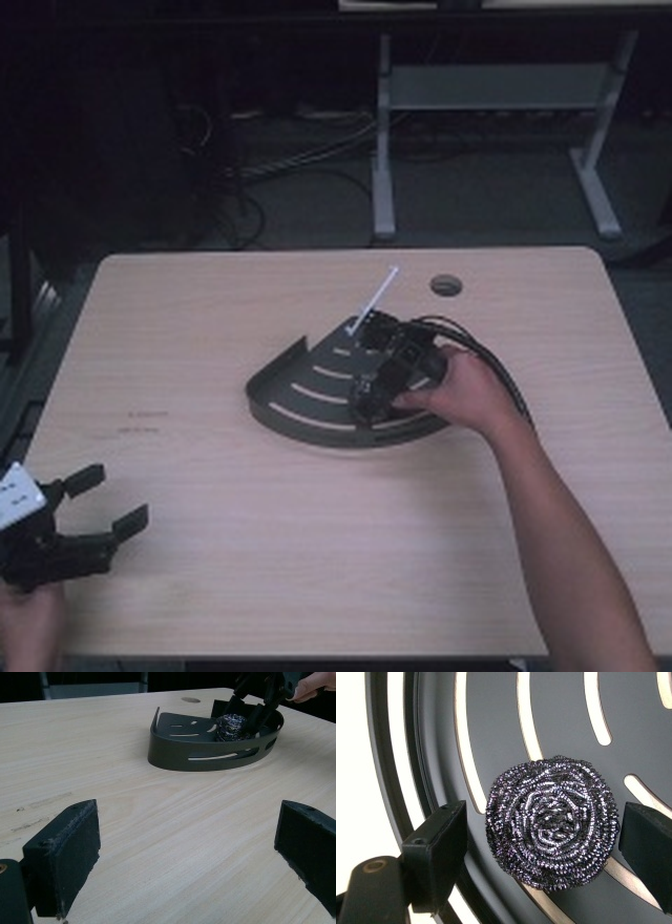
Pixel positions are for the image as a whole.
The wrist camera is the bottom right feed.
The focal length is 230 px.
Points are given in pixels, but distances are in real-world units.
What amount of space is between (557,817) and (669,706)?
9.9 centimetres

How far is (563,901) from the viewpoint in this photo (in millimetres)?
125

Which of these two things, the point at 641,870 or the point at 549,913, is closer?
the point at 641,870

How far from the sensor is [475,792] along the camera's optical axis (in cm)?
14.1

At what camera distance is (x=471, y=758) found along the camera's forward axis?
0.143 m

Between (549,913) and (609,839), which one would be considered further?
(549,913)

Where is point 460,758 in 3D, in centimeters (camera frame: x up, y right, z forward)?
(2.5, -2.7, 14.5)

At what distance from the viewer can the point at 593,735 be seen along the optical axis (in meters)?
0.129

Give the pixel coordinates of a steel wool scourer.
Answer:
[551,823]

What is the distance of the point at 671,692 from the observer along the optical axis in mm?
122

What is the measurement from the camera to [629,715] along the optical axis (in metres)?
0.126

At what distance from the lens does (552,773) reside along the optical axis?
0.307 ft

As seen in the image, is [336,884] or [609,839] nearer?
[609,839]

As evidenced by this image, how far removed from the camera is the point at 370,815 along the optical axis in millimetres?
155

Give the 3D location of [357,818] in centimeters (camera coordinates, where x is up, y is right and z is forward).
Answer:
(-1.4, -9.6, 15.7)

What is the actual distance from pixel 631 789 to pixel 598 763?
0.023m

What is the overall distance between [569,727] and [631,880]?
0.092 metres

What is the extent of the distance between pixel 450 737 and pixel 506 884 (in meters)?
0.096
